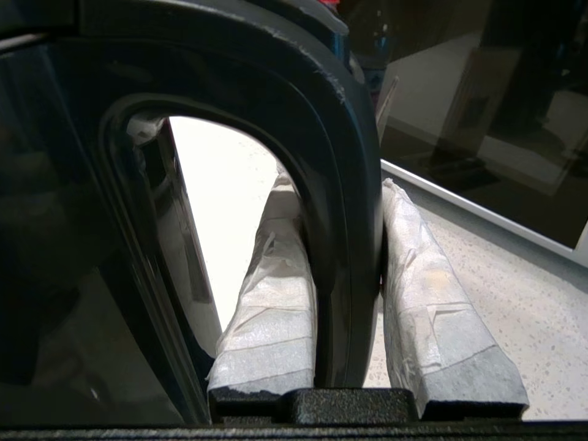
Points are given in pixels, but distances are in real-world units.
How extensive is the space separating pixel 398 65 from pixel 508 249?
21.4 centimetres

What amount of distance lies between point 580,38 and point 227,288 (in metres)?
0.321

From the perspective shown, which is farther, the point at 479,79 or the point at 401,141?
the point at 401,141

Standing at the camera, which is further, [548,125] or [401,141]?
[401,141]

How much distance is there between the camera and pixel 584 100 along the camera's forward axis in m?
0.283

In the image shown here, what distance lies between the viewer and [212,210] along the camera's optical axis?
1.324 ft

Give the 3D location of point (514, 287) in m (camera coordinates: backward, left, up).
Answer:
(-0.357, -0.202, -0.062)

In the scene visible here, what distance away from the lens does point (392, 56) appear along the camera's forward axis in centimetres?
37.1

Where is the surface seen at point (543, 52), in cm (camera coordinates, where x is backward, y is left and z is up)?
(-28.6, -18.5, 12.4)

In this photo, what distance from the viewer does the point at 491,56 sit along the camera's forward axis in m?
0.313

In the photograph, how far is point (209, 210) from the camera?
1.323ft

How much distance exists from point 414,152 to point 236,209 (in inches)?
7.66

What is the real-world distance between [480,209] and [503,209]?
0.023 meters

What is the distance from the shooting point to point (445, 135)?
37.6cm

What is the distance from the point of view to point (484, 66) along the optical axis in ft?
1.051

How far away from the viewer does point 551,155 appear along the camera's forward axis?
1.040 ft

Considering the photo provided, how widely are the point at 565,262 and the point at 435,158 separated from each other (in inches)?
6.42

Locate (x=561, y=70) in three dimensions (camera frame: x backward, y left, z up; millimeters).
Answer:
(-283, -196, 110)

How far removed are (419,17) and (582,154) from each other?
0.174 m

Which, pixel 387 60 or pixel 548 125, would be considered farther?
pixel 387 60

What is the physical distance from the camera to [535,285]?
35.9 cm
